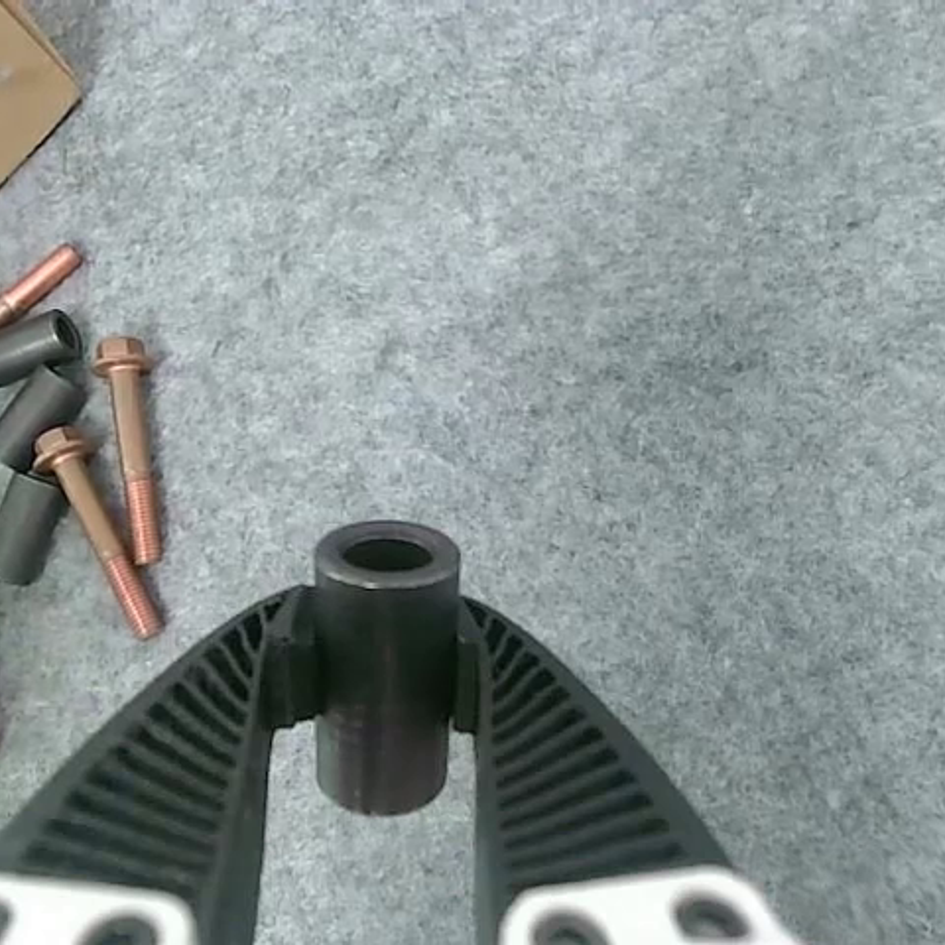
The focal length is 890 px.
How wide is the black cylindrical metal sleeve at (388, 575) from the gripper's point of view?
1.9 cm wide.

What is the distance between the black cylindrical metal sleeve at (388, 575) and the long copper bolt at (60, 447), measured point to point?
20.5 cm or so.

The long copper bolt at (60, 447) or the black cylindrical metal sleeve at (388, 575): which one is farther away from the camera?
The long copper bolt sits farther back.

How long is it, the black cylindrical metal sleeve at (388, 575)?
close to 4.3 cm

